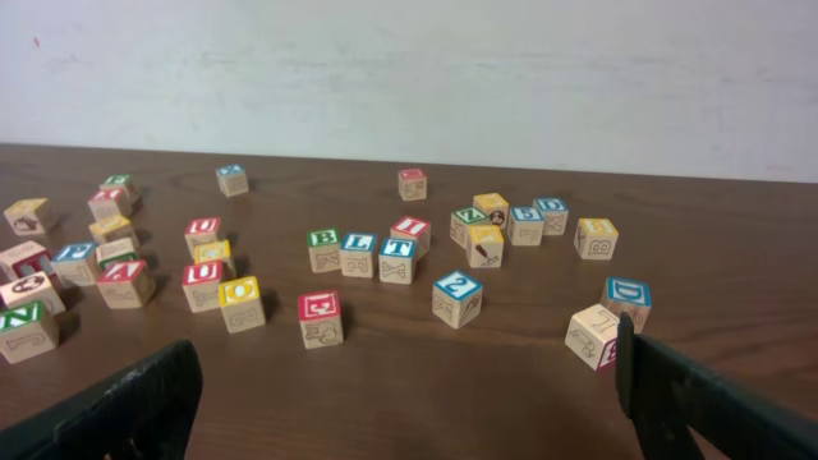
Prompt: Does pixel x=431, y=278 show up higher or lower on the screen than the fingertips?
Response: higher

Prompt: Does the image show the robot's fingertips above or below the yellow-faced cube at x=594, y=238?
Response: below

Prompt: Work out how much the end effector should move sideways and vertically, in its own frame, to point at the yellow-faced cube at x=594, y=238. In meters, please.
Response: right 0.183 m, down 0.105 m

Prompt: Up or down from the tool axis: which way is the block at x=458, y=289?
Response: down

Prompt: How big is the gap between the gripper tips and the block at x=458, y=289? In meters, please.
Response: around 0.237 m

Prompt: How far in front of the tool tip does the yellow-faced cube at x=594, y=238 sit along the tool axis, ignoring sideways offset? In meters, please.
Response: around 0.292 m

